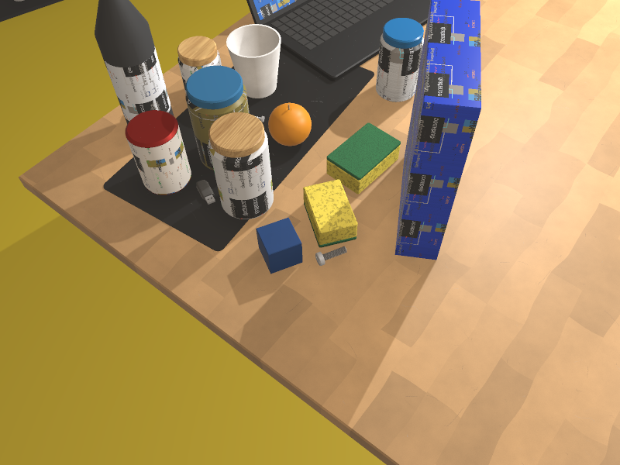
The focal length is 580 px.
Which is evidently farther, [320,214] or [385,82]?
[385,82]

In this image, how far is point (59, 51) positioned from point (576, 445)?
2369 mm

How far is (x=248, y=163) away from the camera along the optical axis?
0.752 m

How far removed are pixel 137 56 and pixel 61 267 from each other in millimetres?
1114

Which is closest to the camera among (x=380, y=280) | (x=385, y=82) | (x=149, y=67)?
(x=380, y=280)

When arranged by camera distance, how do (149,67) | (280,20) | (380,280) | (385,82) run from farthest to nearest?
(280,20) > (385,82) > (149,67) > (380,280)

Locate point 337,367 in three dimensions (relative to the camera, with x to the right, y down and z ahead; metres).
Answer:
(0.034, 0.167, 0.715)

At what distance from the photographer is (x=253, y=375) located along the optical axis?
5.042 ft

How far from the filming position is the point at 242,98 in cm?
81.7

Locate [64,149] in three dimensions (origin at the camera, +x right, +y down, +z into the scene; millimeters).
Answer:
(-399, -136, 942)

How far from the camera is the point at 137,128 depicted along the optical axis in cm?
80.9

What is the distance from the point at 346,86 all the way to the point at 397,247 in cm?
36.1

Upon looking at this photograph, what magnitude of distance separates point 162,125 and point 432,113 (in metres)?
0.398

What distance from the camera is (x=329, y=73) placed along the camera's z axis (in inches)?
40.26

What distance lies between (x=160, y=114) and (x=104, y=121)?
0.206m

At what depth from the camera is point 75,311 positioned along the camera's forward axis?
1.657 meters

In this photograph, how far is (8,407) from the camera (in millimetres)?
1497

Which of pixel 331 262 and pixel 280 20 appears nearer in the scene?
pixel 331 262

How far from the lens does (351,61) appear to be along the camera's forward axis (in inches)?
40.96

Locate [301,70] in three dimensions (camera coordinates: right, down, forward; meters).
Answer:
(-0.016, -0.292, 1.046)

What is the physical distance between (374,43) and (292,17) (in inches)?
6.84

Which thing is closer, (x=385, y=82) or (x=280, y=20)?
(x=385, y=82)

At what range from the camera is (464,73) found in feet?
2.007
